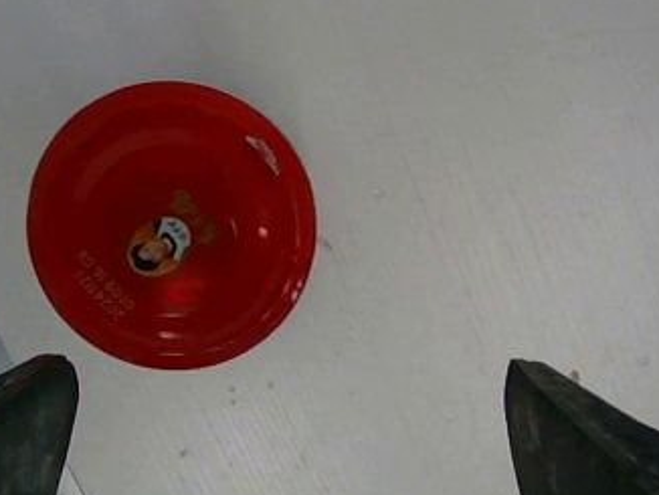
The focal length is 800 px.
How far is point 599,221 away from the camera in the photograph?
319 millimetres

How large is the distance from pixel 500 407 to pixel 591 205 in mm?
90

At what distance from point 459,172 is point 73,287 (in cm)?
17.8

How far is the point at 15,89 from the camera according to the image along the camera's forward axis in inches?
11.88

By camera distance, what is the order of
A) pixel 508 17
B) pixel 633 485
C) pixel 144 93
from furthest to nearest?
1. pixel 508 17
2. pixel 144 93
3. pixel 633 485

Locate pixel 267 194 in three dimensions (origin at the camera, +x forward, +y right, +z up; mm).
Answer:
(177, -14, 12)

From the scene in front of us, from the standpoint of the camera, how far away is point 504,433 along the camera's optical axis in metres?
0.329

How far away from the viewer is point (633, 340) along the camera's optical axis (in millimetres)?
326

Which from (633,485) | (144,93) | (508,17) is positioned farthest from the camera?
(508,17)

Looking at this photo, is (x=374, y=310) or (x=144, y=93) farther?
(x=374, y=310)

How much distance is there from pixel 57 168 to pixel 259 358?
16.2 cm

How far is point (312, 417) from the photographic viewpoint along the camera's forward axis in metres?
0.325

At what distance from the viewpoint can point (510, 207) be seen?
316 mm

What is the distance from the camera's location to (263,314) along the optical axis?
181 millimetres

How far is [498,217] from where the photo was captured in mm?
317

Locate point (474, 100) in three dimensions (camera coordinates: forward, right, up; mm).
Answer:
(310, 56, 57)

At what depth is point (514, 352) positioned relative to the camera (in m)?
0.325

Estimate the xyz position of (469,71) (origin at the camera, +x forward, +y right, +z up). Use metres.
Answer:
(0.309, 0.054, 0.067)

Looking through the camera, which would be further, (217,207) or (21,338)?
(21,338)

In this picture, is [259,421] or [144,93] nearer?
[144,93]

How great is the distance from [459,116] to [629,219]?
0.264 feet

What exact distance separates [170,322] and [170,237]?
0.77 inches

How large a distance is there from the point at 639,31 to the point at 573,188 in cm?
6.4
